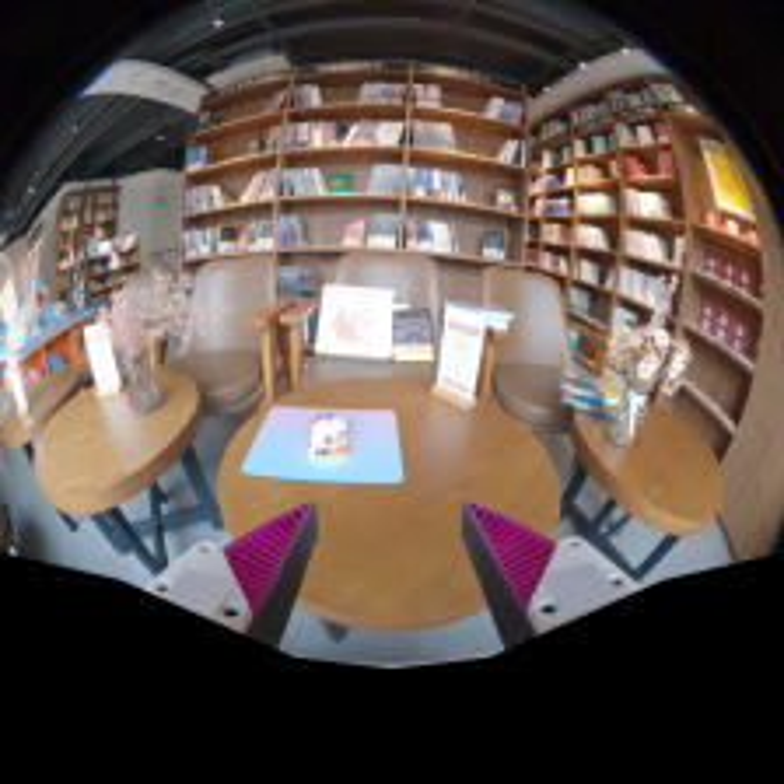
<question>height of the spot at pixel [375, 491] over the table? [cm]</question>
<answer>0.0</answer>
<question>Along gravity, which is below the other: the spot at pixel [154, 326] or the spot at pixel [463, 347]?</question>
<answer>spot at pixel [463, 347]</answer>
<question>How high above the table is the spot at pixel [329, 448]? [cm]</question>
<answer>2.8</answer>
